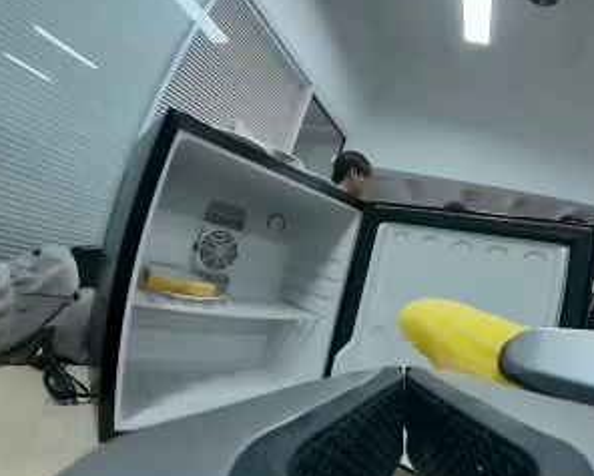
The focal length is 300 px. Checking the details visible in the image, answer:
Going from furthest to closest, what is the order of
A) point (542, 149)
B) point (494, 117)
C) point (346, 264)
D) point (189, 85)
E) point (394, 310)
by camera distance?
point (494, 117), point (542, 149), point (189, 85), point (346, 264), point (394, 310)

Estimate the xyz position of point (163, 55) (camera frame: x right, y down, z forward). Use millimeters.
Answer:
(-699, -857, 1374)

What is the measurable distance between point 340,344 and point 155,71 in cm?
150.0

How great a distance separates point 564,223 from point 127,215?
0.596 m

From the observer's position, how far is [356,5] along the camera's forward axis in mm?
2169

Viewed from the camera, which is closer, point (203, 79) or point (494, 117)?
point (203, 79)

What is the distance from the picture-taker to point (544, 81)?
189.5cm

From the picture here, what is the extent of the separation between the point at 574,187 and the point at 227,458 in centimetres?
289.6

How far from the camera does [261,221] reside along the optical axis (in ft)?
2.381

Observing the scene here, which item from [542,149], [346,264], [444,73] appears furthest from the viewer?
[444,73]

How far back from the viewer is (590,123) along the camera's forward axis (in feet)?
5.472

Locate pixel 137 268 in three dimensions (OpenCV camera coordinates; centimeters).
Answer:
(-20.7, 4.0, 40.0)

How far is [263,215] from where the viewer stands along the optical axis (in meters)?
0.727

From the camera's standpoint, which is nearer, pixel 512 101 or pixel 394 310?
pixel 394 310

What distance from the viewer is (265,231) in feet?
2.405

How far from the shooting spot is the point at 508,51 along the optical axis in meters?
1.858

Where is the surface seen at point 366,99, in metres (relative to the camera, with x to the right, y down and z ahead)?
(0.667, -1.463, 2.944)

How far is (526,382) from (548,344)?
19mm

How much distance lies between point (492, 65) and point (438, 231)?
2.727 m

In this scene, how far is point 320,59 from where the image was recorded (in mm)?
2252

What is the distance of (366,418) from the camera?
8.5cm

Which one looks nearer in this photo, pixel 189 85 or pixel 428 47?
pixel 189 85

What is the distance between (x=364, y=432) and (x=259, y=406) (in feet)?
0.105
